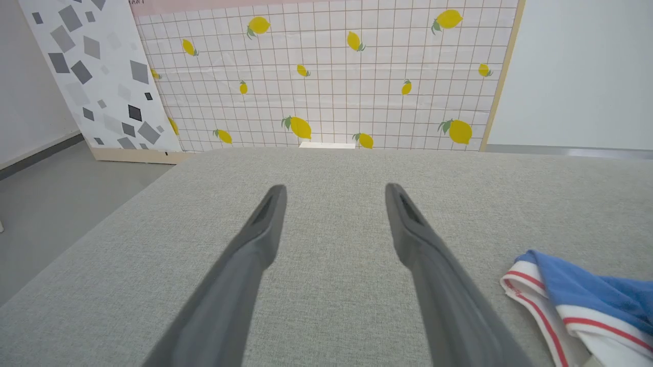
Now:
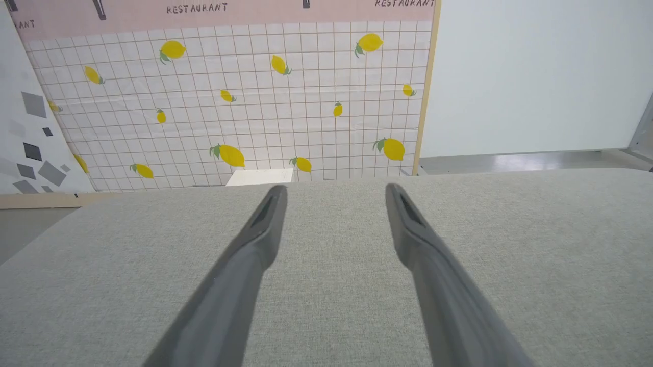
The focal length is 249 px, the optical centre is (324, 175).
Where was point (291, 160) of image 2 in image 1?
[354, 135]
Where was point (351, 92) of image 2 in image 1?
[422, 69]
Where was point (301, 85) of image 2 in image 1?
[373, 61]
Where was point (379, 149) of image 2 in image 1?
[445, 130]
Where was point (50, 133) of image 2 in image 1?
[150, 98]
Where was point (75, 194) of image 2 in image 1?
[166, 153]
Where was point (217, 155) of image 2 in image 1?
[288, 126]
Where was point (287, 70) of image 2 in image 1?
[361, 46]
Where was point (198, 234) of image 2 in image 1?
[300, 179]
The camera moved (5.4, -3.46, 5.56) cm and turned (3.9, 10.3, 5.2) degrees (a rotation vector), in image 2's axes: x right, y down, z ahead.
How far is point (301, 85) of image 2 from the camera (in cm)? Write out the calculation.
In image 1: (373, 61)
Lens distortion: small
Without the rotation = (373, 61) rotated by (-3.9, -10.3, -5.2) degrees = (318, 81)
Shift in x = 318 - 301 = 17 px
Pixels from centre = 318 - 324 = -6 px
Depth = (focal length * move right - pixels from centre * move ahead) / shift = (249 * 5.4 - (-6) * 5.56) / 17 = (1344.6 - (-33.36)) / 17 = 1377.96 / 17 = 81.1 cm
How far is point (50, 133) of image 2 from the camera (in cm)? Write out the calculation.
In image 1: (150, 98)
Lens distortion: too large to triangulate
Depth: about 84.8 cm
